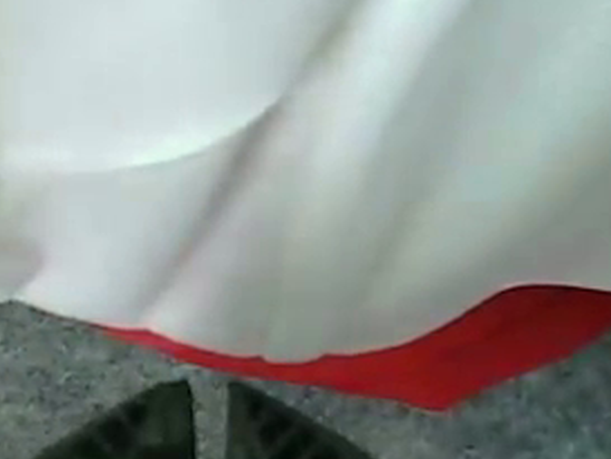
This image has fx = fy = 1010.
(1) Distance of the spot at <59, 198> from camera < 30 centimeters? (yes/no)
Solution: yes
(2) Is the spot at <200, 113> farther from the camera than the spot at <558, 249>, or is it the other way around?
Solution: spot at <558, 249>
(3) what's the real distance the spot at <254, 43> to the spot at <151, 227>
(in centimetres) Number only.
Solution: 2.6
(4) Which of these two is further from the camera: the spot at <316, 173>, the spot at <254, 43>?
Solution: spot at <316, 173>
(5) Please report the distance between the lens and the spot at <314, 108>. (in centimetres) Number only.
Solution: 10.9
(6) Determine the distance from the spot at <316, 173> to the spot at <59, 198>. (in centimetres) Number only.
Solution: 2.9
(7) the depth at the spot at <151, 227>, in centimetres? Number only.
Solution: 10.9
